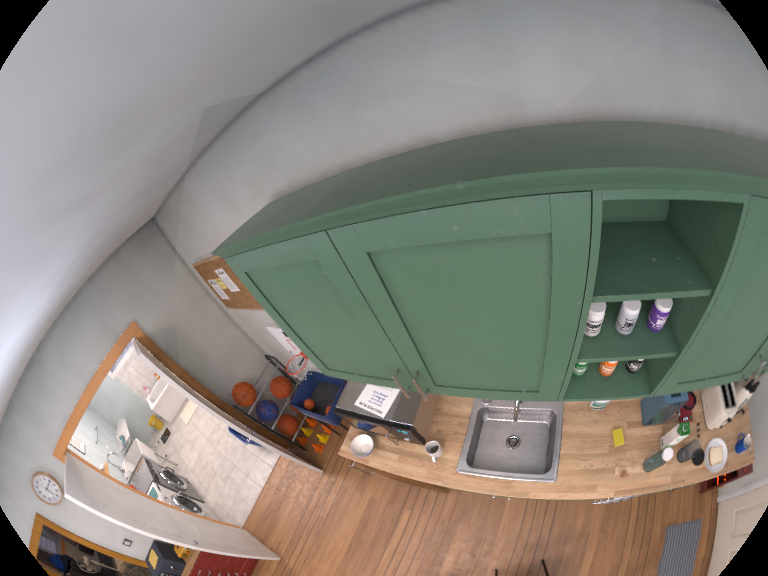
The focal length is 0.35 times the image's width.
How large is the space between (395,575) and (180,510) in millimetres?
2038

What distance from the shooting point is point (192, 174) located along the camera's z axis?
1.038 meters

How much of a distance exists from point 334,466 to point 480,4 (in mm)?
3181

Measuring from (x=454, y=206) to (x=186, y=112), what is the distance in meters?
0.655

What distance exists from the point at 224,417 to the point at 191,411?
3444 mm

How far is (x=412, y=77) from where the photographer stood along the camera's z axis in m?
0.522

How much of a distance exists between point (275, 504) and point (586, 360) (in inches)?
121.63

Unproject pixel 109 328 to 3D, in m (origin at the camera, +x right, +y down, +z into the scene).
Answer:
(-2.022, 0.298, 1.193)

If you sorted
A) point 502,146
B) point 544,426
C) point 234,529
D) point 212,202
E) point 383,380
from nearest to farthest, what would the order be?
point 502,146 → point 383,380 → point 212,202 → point 544,426 → point 234,529

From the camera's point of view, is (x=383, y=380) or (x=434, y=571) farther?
(x=434, y=571)

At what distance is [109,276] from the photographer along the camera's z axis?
1.213 metres

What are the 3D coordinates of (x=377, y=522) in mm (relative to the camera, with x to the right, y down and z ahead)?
(-56, 2019, 1665)

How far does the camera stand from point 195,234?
1.426 meters

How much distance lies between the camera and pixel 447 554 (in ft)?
4.159

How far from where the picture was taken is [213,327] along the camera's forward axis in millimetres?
2026

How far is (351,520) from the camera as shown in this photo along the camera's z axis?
68.28 inches

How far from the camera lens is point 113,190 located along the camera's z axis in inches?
17.67

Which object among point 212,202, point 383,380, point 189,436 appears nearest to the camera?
point 383,380

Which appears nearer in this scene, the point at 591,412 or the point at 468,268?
the point at 468,268

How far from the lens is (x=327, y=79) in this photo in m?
0.582

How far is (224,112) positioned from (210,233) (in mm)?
939

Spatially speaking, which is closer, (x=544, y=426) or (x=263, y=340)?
(x=544, y=426)

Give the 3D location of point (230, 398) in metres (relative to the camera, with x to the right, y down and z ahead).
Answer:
(-1.456, 1.048, 2.084)
